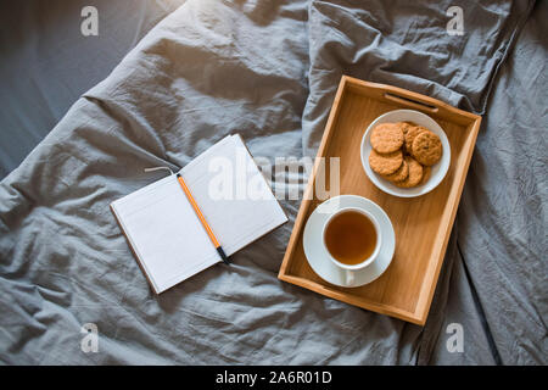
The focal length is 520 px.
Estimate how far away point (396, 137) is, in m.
0.817
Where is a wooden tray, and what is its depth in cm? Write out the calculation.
Pixel: (402, 212)
Edges: (380, 312), (397, 88)
Span in pixels = √((397 − 380)² + (312 − 88)²) = 225 px
Actual span ≈ 36.5 cm
Depth = focal length × actual span ÷ span in pixels = 520 × 36.5 ÷ 225 = 84.4 cm
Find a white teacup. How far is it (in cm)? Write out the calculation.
Pixel: (364, 261)
Edges: (351, 285), (354, 207)
Span in pixels = √((354 − 351)² + (285 − 207)²) = 78 px
Actual span ≈ 11.9 cm
Depth = focal length × actual span ÷ span in pixels = 520 × 11.9 ÷ 78 = 79.3 cm
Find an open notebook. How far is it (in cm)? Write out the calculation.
Pixel: (179, 222)
Edges: (133, 251), (262, 176)
Span in pixels = √((262 − 133)² + (251 − 176)²) = 149 px
Actual span ≈ 24.8 cm
Depth = focal length × actual span ÷ span in pixels = 520 × 24.8 ÷ 149 = 86.6 cm
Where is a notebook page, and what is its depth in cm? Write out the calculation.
Pixel: (233, 195)
Edges: (210, 149), (255, 239)
Span in pixels = √((255 − 210)² + (239 − 149)²) = 101 px
Actual span ≈ 16.8 cm
Depth = focal length × actual span ÷ span in pixels = 520 × 16.8 ÷ 101 = 86.5 cm
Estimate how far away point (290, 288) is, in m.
0.840
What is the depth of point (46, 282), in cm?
83.7
